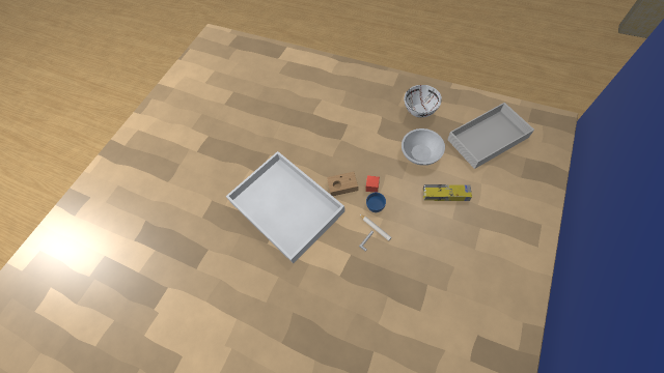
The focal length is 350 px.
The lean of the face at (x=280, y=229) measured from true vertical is 90 deg.
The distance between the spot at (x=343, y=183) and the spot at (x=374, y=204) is 8.8 cm.
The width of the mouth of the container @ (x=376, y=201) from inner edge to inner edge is 4.4 cm.
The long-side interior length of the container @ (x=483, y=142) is 17.0 cm.
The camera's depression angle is 62 deg.
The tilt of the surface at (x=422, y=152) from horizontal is 0 deg.
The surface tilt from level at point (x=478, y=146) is 0 deg.
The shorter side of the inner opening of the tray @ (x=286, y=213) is 16.2 cm.
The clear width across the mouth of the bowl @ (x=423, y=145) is 9.7 cm.
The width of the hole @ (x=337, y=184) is 2.2 cm.
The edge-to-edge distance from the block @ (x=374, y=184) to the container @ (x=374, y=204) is 0.9 cm.
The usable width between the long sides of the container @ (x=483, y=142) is 10.0 cm.
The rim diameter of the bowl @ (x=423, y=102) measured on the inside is 9.2 cm.
